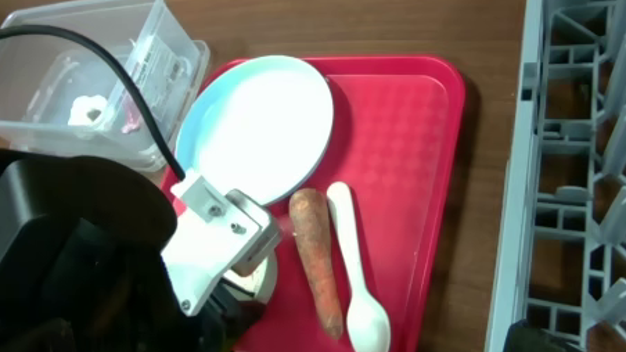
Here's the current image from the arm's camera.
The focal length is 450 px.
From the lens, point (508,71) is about 16.2in away.
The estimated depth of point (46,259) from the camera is 6.6in.
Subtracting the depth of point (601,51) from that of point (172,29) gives 5.6in.
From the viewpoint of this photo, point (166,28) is 19.8in away.
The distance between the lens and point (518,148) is 10.8in.
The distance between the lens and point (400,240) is 14.9in.
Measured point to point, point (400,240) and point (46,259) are 10.8in apart.
